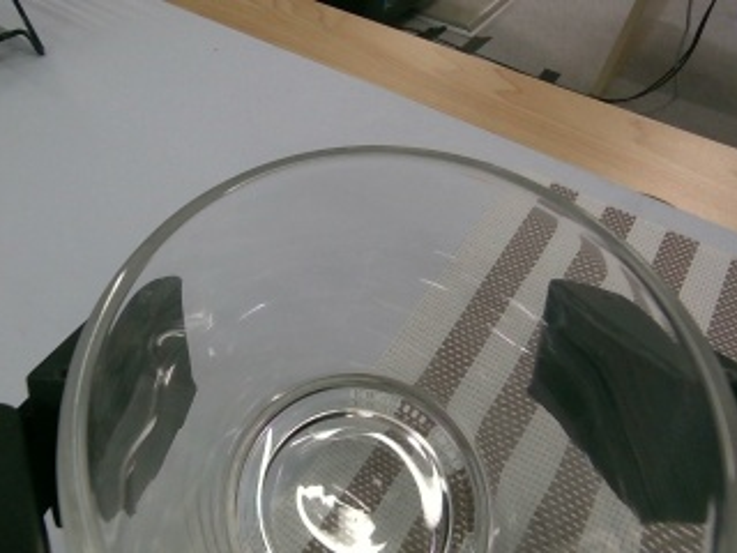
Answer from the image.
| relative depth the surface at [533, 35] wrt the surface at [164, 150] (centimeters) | 134 |
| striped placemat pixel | [710, 300] |
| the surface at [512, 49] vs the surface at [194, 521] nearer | surface at [194, 521] |
